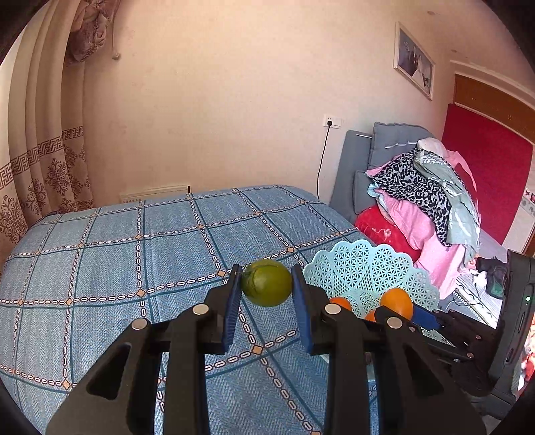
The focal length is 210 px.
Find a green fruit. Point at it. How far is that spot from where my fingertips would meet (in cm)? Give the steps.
Where the fingertips would meet: at (264, 273), depth ≈ 13.1 cm
Green fruit: at (266, 283), depth ≈ 10.7 cm
Ahead = object depth - fingertip depth = 10.7 - 13.1 = -2.4 cm
Right of the fingertips ≈ 0.1 cm
Down from the fingertips ≈ -0.1 cm
Distance = √(ahead² + right² + down²) = √((-2.4)² + 0.1² + (-0.1)²) = 2.4 cm
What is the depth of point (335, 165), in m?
1.521
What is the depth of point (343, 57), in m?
1.052
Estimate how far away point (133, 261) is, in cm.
28.1
